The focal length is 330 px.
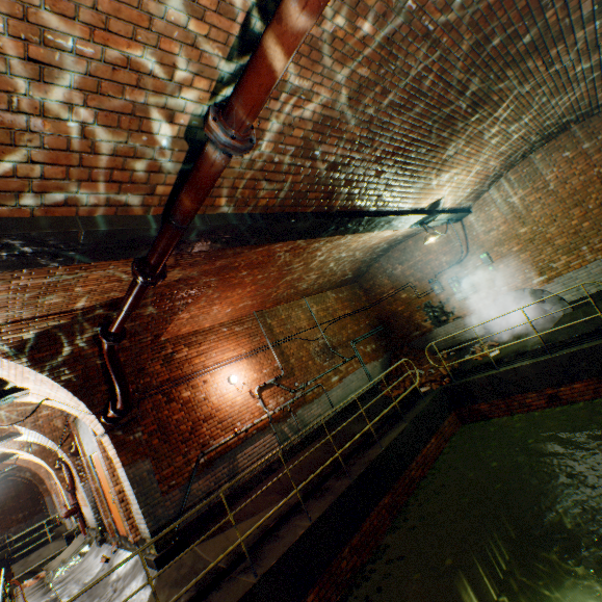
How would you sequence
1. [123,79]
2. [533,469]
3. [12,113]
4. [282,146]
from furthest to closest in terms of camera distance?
1. [533,469]
2. [282,146]
3. [123,79]
4. [12,113]

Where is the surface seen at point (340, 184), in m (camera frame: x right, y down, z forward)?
(0.58, -1.70, 4.95)

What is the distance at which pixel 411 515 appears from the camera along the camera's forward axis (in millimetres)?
7146

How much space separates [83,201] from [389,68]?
323 centimetres

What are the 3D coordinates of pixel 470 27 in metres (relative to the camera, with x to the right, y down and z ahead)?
(1.75, -2.82, 3.55)

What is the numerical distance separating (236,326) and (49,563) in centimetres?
1210

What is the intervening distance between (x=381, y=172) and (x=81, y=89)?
4258 mm

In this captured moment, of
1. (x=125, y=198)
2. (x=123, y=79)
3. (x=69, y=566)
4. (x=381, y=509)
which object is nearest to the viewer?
(x=123, y=79)

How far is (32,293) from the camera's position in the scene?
13.3ft

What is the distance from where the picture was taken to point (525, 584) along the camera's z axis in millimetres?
7888

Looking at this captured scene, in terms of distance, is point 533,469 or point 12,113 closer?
point 12,113

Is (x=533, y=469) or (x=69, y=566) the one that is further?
(x=69, y=566)

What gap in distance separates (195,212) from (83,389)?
4742 mm

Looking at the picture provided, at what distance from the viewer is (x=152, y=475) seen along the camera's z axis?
6.29 m

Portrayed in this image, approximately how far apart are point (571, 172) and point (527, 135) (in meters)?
2.28

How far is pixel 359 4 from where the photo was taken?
2.69m

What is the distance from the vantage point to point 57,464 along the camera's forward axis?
11.9 m

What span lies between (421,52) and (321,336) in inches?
337

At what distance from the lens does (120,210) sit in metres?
3.02

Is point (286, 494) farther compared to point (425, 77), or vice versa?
point (286, 494)

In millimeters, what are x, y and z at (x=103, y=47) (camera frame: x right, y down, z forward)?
(-1205, -1543, 2038)

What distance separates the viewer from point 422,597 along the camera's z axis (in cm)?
639

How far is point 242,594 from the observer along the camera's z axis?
4541 mm
